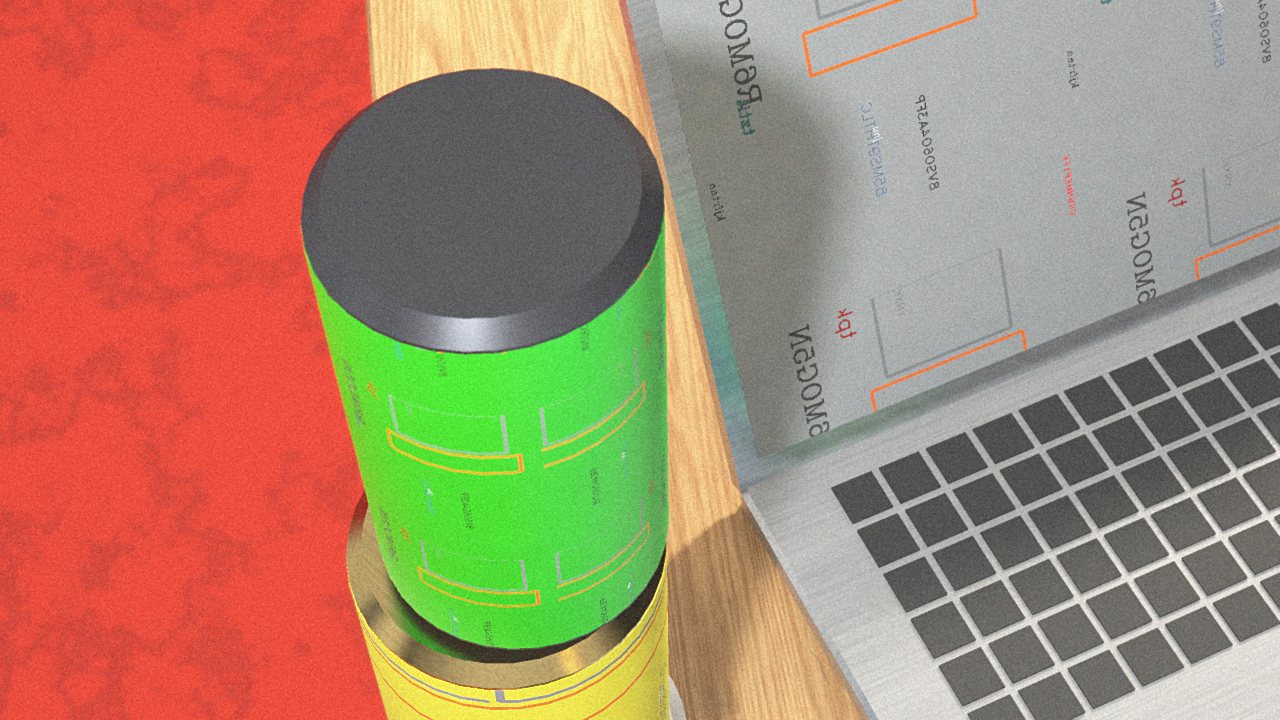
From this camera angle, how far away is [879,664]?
26.28 inches

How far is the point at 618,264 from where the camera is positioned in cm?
35.2

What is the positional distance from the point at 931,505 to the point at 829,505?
0.035 metres

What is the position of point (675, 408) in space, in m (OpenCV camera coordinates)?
(0.013, 0.018, 0.743)

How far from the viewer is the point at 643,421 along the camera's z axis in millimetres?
393

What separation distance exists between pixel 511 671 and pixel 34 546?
1.177 meters

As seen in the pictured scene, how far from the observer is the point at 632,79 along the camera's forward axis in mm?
836

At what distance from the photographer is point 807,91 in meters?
0.655

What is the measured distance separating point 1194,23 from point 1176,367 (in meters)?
0.124

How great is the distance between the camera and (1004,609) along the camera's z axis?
26.66 inches

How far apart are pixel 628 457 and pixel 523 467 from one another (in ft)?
0.088

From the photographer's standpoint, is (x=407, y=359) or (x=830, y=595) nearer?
(x=407, y=359)

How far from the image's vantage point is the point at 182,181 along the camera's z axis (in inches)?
68.43

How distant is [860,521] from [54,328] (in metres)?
1.106

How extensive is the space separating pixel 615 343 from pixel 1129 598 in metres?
0.370

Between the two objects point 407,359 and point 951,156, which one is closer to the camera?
point 407,359

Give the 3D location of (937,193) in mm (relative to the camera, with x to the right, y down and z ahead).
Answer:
(102, -57, 689)

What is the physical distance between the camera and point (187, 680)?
1.468 m

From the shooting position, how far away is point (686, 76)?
63.7cm

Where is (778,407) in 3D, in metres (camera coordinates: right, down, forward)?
(0.048, 0.017, 0.699)

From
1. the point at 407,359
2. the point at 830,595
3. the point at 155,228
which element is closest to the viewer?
the point at 407,359

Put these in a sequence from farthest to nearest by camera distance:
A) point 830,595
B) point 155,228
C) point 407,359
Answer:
point 155,228 > point 830,595 > point 407,359
